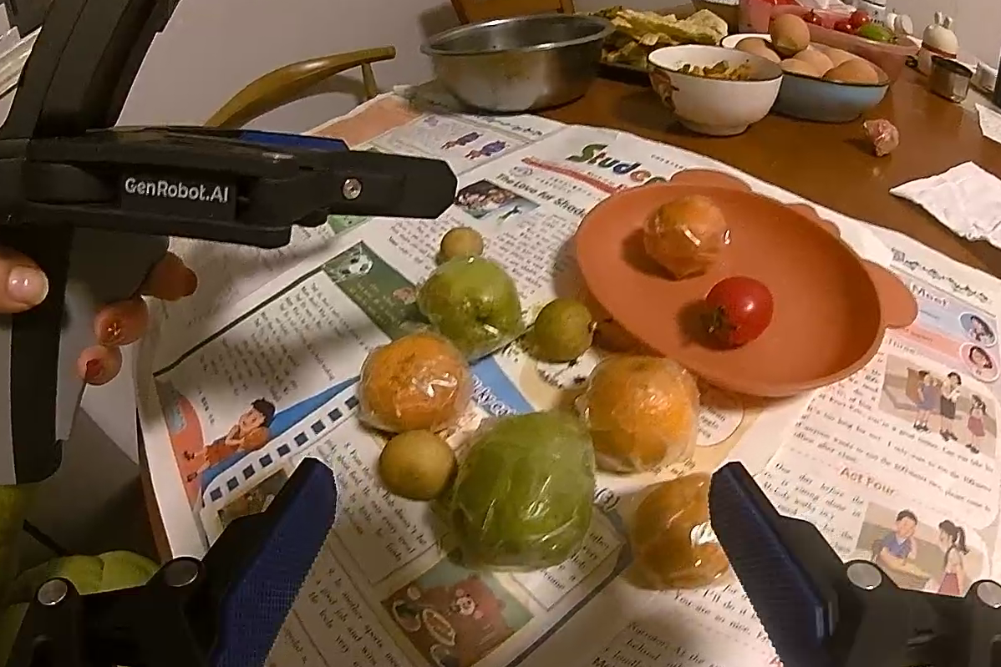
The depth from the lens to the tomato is 0.198 m.
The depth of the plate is 0.197 m.
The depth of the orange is 0.159 m.
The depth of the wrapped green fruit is 0.139 m.
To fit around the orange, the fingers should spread 0.039 m.
